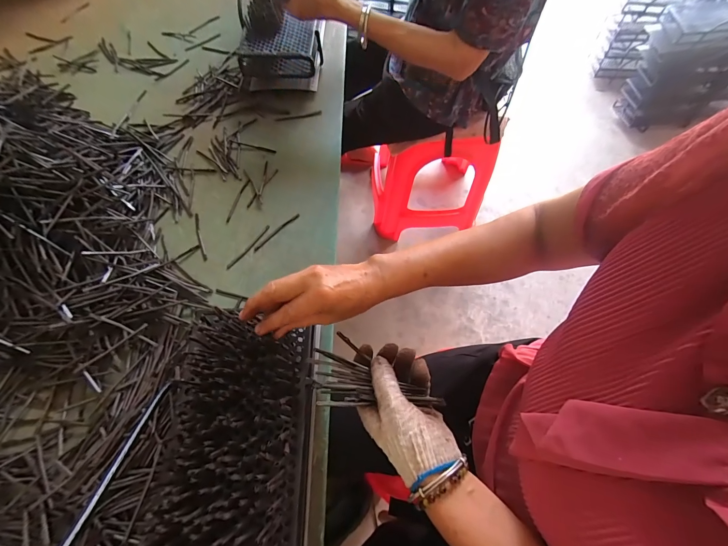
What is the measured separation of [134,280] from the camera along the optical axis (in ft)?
1.591

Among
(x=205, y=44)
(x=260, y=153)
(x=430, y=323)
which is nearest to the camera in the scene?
(x=260, y=153)

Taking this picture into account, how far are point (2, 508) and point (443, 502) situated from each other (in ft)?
1.655

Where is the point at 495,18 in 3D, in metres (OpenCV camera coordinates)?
(0.211, -0.408, 0.516)

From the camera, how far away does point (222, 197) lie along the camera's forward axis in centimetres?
57.5

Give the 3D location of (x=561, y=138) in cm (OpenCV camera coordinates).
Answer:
(102.2, -69.5, 166.4)

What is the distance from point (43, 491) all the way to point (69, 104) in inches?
28.83

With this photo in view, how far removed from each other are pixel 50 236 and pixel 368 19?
23.88 inches

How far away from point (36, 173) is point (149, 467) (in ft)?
1.429

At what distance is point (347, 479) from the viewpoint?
0.870m

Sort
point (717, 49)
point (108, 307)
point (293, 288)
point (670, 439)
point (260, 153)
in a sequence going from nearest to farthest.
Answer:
point (670, 439), point (293, 288), point (108, 307), point (260, 153), point (717, 49)

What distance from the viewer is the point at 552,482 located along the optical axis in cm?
25.0

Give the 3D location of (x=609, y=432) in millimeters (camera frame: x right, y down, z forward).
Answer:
(167, 109, 219)

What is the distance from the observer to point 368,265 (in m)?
0.358

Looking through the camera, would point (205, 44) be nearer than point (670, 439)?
No

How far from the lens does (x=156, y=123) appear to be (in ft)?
2.169

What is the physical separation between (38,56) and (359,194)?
0.956 meters

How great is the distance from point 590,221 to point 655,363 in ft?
0.444

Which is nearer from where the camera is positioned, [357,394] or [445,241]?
[357,394]

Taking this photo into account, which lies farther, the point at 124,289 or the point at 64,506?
the point at 124,289

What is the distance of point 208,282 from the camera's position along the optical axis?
502 mm

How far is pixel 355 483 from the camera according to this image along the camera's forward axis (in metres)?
0.870

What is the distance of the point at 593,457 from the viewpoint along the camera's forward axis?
0.222m
